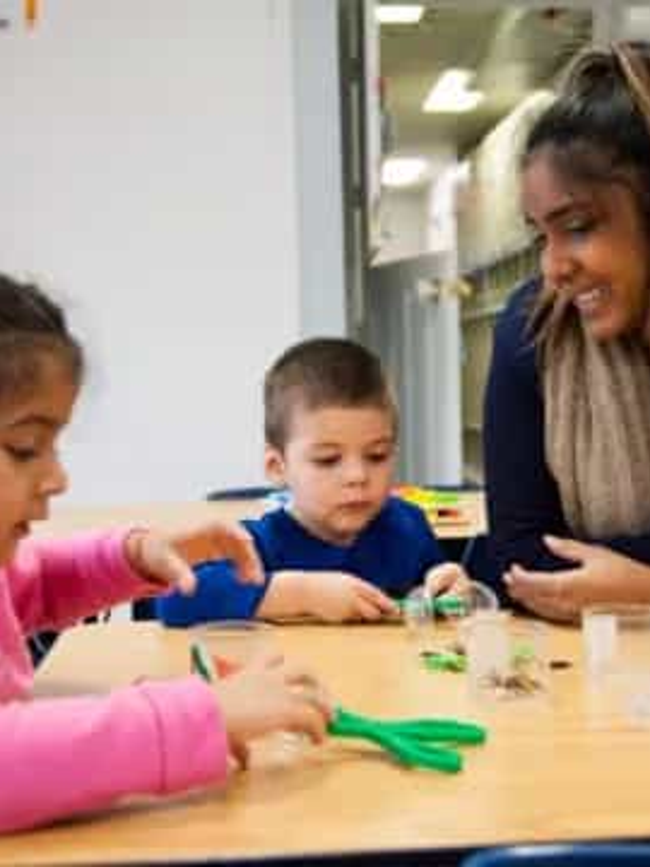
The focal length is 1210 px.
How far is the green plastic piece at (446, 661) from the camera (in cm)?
109.0
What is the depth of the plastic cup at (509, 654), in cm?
101.7
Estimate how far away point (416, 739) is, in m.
0.851
